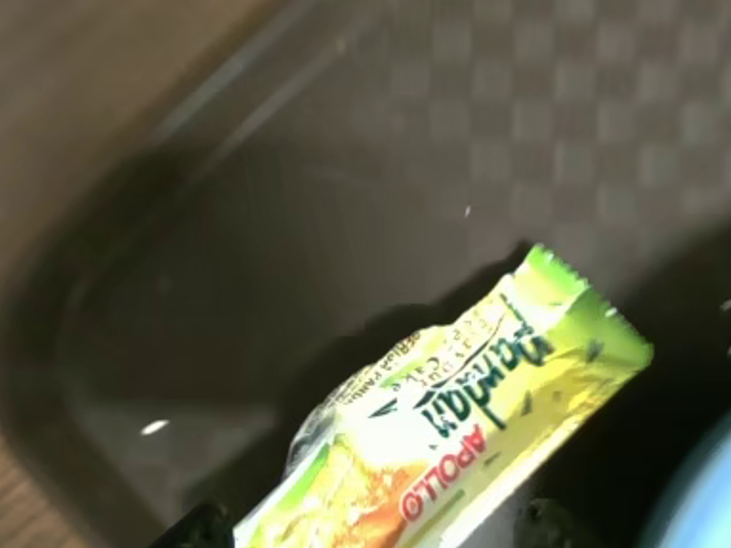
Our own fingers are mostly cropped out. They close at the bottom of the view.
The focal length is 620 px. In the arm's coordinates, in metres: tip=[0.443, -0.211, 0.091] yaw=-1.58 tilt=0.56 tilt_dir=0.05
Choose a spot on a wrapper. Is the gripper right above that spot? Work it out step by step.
Wrapper: at (422, 443)
Going straight down, the gripper lands at: (375, 466)
Offset right in the image ~ 0.013 m
Offset up in the image ~ 0.006 m
Image right, in the arm's axes = (cos(yaw), sin(yaw)) = (cos(-1.58), sin(-1.58)) = (-0.009, -1.000)
Image up, in the arm's axes = (-sin(yaw), cos(yaw)) = (1.000, -0.009)
Move = offset right * image right + offset up * image up = 0.013 * (-0.009, -1.000) + 0.006 * (1.000, -0.009) = (0.006, -0.013) m
Target = tip + move = (0.443, -0.211) + (0.006, -0.013) = (0.449, -0.224) m
Length of the move = sqrt(0.006**2 + (-0.013)**2) = 0.014 m
Lined up (within 0.02 m)? 0.014 < 0.02, so yes
